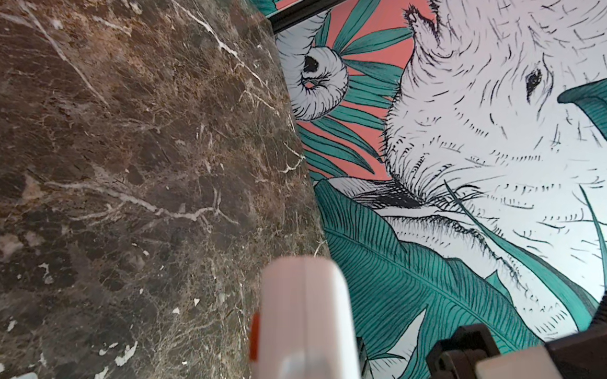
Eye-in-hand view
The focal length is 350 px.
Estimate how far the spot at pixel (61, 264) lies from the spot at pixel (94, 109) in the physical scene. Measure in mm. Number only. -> 117
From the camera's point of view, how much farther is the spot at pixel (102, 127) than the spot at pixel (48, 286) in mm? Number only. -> 69
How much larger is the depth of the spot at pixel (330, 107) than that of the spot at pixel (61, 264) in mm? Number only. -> 618
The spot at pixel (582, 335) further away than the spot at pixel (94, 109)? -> nope
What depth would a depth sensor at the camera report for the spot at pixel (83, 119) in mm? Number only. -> 261
